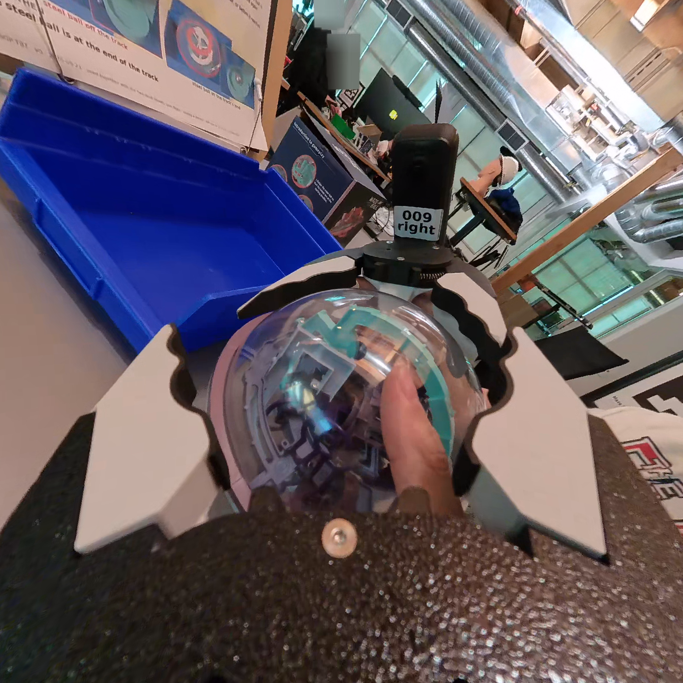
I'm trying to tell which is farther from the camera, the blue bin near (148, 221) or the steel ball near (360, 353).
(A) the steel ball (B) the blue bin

B

